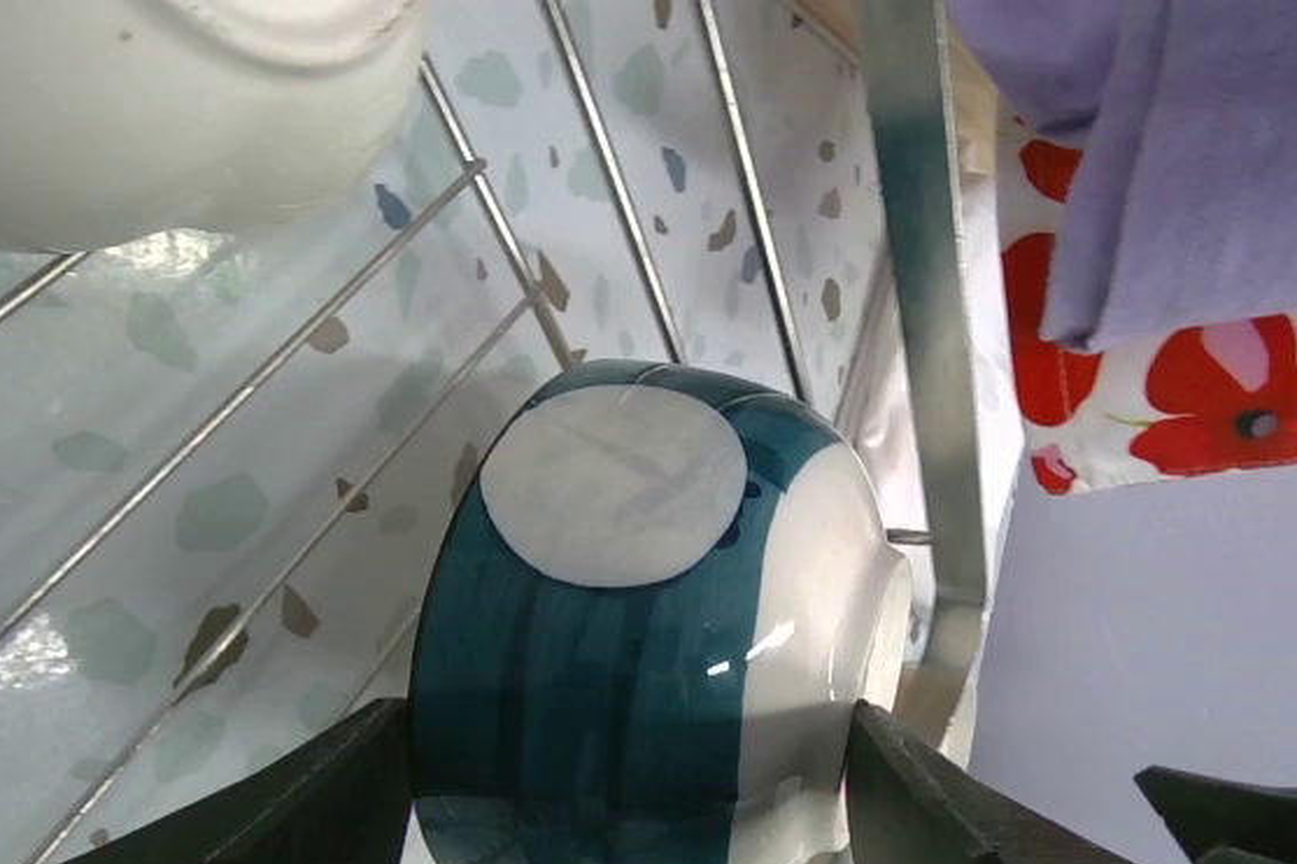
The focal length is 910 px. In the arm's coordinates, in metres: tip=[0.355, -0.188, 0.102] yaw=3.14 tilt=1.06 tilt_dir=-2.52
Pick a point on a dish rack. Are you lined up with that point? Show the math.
Dish rack: at (54, 634)
Going straight down, the gripper lands at: (295, 606)
Error right in the picture ≈ -0.046 m
Error up in the picture ≈ 0.009 m, after correcting for the viewing angle (in raw pixels, the point is below the landing spot)
Picture right, in the arm's axes = (cos(yaw), sin(yaw)) = (cos(3.14), sin(3.14)) = (-1.000, 0.002)
Picture up, in the arm's axes = (-sin(yaw), cos(yaw)) = (-0.002, -1.000)
Move = error right × picture right + error up × picture up = -0.046 × (-1.000, 0.002) + 0.009 × (-0.002, -1.000) = (0.046, -0.009) m
New position = tip + move = (0.355, -0.188) + (0.046, -0.009) = (0.401, -0.197) m
Distance to move = √(0.046² + (-0.009)²) = 0.047 m
Lined up (within 0.02 m)? 0.047 ≥ 0.02, so no
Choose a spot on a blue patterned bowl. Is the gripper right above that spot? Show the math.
Blue patterned bowl: at (671, 592)
Going straight down, the gripper lands at: (295, 606)
Error right in the picture ≈ -0.015 m, after correcting for the viewing angle (in raw pixels, the point is right of the landing spot)
Error up in the picture ≈ 0.030 m
Picture right, in the arm's axes = (cos(yaw), sin(yaw)) = (cos(3.14), sin(3.14)) = (-1.000, 0.002)
Picture up, in the arm's axes = (-sin(yaw), cos(yaw)) = (-0.002, -1.000)
Move = error right × picture right + error up × picture up = -0.015 × (-1.000, 0.002) + 0.030 × (-0.002, -1.000) = (0.015, -0.030) m
New position = tip + move = (0.355, -0.188) + (0.015, -0.030) = (0.370, -0.218) m
Distance to move = √(0.015² + (-0.030)²) = 0.034 m
Lined up (within 0.02 m)? 0.034 ≥ 0.02, so no
